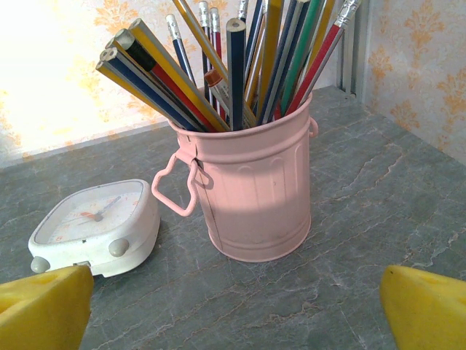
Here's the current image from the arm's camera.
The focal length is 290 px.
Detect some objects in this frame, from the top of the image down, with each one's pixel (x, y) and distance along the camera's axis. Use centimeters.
- pencil: [296, 13], 11.1 cm
- pencil: [214, 13], 21.6 cm
- pencil: [342, 20], 14.6 cm
- pencil: [311, 20], 11.8 cm
- pencil: [206, 23], 21.5 cm
- pencil: [269, 25], 13.4 cm
- pencil: [236, 28], 9.9 cm
- pencil: [140, 30], 12.0 cm
- pencil: [254, 36], 20.9 cm
- pencil: [124, 37], 12.5 cm
- pencil: [316, 47], 15.1 cm
- pencil: [179, 48], 20.7 cm
- pencil: [115, 63], 12.0 cm
- pencil: [249, 120], 16.4 cm
- pink metal bucket: [251, 187], 17.5 cm
- white alarm clock: [110, 229], 21.1 cm

